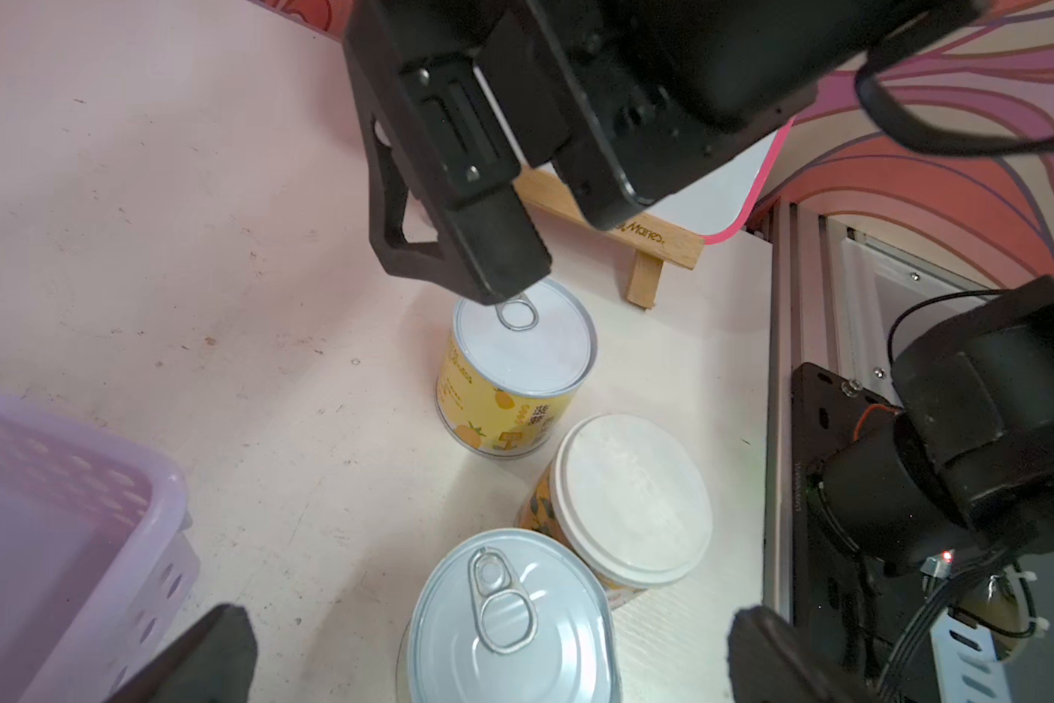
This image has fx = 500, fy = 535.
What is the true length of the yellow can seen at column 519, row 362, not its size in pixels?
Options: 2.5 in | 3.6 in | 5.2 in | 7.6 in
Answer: 3.6 in
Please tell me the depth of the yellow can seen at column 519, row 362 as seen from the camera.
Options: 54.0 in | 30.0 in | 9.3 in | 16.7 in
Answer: 9.3 in
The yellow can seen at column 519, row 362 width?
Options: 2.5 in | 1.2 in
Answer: 2.5 in
